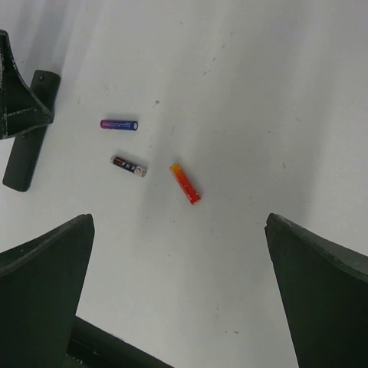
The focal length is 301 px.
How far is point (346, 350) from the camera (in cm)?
7.9
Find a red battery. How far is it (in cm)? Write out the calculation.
Position in the image: (184, 183)
Endpoints: (173, 164), (197, 202)
Apparent size = sqrt((197 - 173)^2 + (202 - 164)^2) = 45 px
True size: about 4.5 cm
Depth = focal length * true size / apparent size = 301 * 4.5 / 45 = 30.1 cm
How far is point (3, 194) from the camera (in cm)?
38.7
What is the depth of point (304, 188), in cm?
25.2
